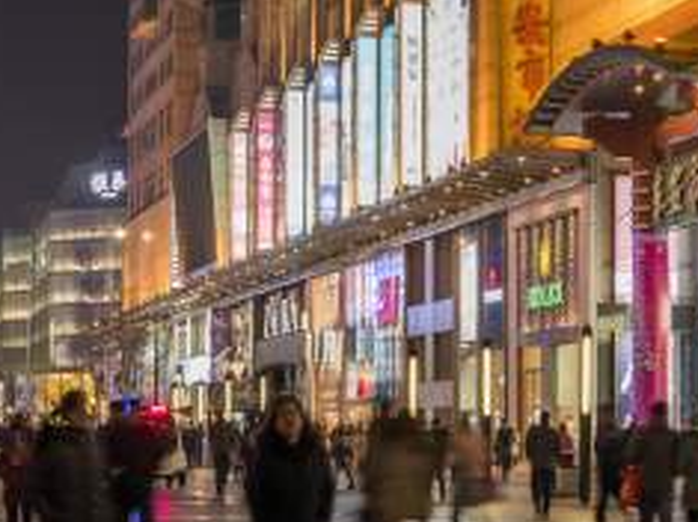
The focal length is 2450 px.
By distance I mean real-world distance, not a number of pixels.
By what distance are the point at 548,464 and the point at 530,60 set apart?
29.1 meters

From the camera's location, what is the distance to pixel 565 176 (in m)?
65.5

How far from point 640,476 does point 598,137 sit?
3350cm

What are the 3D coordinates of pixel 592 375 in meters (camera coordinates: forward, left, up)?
(61.89, -6.14, -2.88)

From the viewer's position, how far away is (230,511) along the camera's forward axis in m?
42.6

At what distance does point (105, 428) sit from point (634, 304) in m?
37.4

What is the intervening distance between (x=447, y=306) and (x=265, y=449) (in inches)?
2498

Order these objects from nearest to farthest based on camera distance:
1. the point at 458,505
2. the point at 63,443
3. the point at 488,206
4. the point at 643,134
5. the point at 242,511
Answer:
the point at 63,443 → the point at 458,505 → the point at 242,511 → the point at 643,134 → the point at 488,206

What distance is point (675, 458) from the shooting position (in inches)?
970

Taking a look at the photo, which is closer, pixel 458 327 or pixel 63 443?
pixel 63 443

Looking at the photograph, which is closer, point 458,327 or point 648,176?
point 648,176

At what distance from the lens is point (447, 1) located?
7344cm

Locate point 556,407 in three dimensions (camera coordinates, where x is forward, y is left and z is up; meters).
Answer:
(66.83, -5.65, -3.99)

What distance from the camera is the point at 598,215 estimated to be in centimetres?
6323

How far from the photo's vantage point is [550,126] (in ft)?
193

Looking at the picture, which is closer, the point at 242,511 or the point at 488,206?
the point at 242,511

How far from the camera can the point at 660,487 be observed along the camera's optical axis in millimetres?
24768

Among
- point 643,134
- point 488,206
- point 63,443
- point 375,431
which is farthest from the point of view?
point 488,206

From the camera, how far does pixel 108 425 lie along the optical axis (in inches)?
902

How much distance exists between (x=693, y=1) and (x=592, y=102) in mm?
4096

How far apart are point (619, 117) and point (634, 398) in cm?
682

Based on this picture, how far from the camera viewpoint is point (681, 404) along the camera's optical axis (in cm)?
5849

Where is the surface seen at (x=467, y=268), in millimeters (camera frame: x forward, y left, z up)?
(76328, -3698, -228)
